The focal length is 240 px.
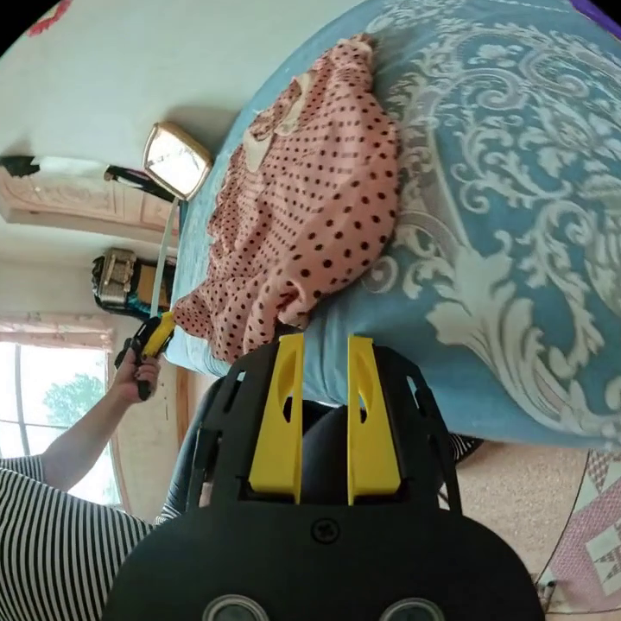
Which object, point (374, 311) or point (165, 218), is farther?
point (165, 218)

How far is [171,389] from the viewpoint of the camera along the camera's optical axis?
2652 millimetres

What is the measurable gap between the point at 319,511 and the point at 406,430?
39 mm

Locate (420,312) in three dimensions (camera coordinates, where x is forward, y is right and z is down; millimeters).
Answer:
(144, 70, 0)

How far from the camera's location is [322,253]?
0.174 m

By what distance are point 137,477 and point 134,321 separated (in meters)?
1.952

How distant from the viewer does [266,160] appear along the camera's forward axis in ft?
1.377

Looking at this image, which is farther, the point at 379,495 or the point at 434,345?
the point at 434,345

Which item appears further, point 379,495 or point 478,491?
point 478,491

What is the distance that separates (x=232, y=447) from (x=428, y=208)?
180 millimetres

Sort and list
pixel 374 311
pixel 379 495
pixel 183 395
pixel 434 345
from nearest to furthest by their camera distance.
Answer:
pixel 379 495 → pixel 434 345 → pixel 374 311 → pixel 183 395

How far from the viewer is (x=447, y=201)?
14.1cm

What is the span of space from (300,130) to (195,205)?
863mm

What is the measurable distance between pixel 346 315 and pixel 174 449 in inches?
134.70

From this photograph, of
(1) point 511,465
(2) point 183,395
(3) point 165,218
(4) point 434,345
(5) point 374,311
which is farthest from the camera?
(2) point 183,395

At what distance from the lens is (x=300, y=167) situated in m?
0.270

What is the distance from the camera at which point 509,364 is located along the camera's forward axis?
3.75 inches

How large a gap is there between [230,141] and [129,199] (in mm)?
1175

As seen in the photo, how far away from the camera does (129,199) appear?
1358 millimetres

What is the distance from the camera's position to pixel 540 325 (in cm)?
8.6

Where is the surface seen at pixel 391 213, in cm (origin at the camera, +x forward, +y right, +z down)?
(17.2, 6.0, -7.5)

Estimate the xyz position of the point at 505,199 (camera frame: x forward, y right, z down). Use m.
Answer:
(0.109, 0.115, -0.072)

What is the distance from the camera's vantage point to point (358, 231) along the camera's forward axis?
0.170m
